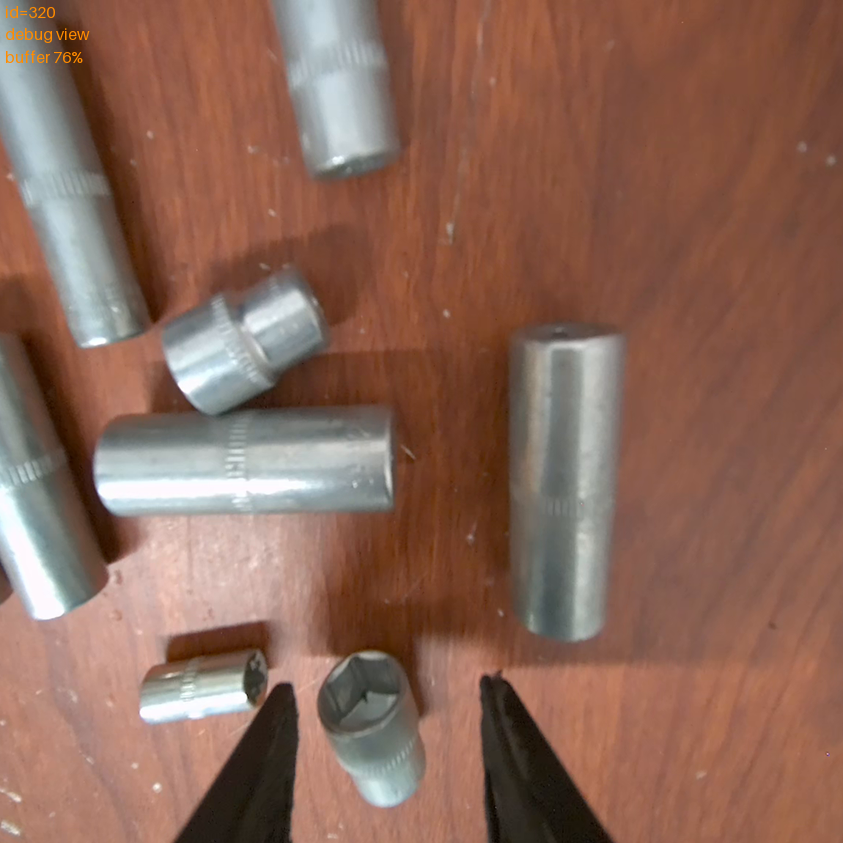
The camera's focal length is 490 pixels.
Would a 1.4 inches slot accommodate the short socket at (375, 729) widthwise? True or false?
True.

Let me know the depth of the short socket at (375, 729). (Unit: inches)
3 inches.

